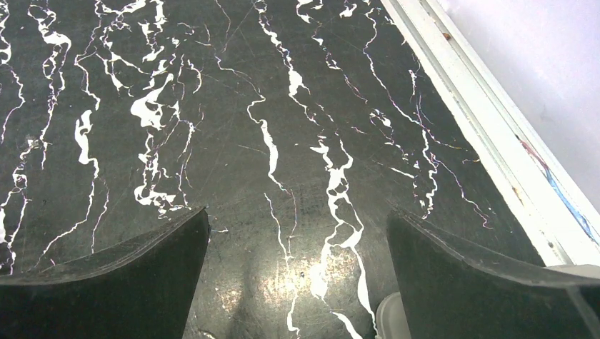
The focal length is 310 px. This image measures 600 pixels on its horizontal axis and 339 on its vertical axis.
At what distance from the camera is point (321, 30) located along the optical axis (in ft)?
0.970

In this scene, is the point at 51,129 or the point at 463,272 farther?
the point at 51,129

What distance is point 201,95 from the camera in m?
0.264

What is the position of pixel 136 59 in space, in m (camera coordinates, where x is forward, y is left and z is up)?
(0.285, 0.151, 0.101)

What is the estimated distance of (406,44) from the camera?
285 millimetres

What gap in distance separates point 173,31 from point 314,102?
16.2 cm

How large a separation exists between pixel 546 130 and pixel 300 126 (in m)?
0.216

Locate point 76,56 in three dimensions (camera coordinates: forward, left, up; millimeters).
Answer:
(289, 210, 107)

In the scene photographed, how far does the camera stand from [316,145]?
23.9 centimetres

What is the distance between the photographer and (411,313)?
115 millimetres

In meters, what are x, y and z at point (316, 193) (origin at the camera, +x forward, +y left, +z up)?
(0.221, -0.011, -0.017)

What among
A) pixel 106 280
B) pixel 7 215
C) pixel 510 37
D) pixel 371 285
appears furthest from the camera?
pixel 510 37

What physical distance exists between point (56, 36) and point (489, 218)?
414 mm

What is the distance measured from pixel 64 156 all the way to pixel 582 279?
0.993 feet

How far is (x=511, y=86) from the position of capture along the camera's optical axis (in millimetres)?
293

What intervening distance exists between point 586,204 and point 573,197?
1.0 centimetres

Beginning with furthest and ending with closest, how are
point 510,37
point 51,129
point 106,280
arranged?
point 510,37 → point 51,129 → point 106,280

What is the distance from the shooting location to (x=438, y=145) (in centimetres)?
23.6

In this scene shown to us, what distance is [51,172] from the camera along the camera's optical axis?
0.234 meters

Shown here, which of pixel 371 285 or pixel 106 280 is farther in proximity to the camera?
pixel 371 285

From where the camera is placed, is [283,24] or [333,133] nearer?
[333,133]

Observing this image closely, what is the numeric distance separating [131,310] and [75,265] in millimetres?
18

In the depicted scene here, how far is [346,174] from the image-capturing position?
0.227m
